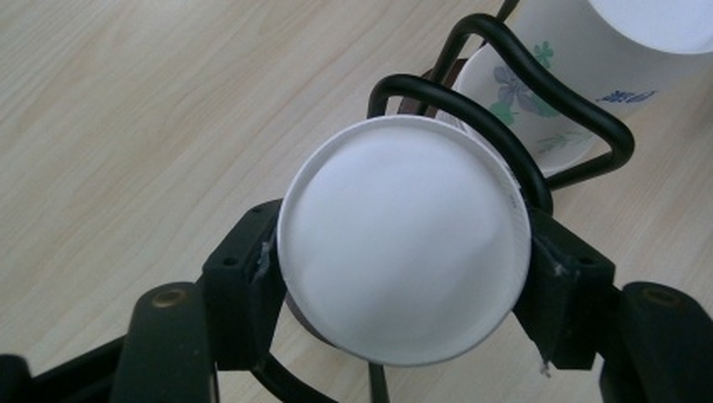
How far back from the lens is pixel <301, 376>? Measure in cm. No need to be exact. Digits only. 21
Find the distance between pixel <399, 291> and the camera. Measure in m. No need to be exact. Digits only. 0.08
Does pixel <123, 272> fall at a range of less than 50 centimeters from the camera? Yes
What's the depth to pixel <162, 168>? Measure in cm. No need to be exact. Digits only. 23
